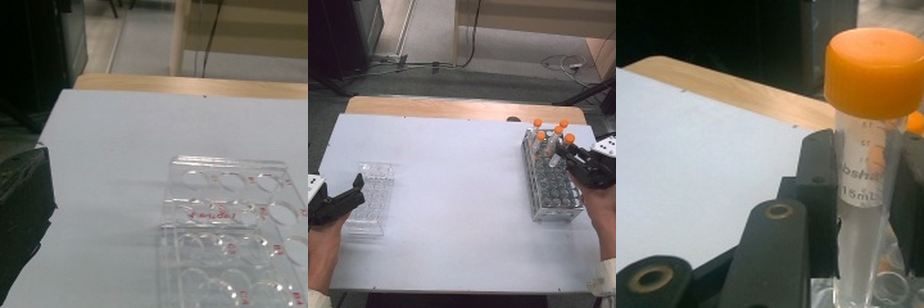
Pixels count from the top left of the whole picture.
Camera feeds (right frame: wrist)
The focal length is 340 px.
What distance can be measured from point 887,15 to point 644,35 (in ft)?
7.468

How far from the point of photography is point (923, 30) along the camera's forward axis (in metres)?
2.638

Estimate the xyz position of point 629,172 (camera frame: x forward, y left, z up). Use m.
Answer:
(0.403, 0.148, -0.021)

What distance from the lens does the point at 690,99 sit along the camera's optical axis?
20.64 inches

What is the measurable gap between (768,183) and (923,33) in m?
2.722

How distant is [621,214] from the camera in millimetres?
353

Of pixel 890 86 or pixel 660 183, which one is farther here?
pixel 660 183

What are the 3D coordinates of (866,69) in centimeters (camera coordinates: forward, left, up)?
(5.9, -1.7, 1.5)

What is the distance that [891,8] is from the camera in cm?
312.5

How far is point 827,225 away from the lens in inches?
3.00

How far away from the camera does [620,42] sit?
4.807ft

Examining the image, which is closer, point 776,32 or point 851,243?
point 851,243

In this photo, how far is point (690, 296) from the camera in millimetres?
61

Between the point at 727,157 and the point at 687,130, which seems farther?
the point at 687,130

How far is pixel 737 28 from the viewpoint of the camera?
155.4 centimetres

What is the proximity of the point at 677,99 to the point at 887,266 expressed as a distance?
40.3 centimetres

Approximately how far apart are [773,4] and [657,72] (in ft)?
3.131
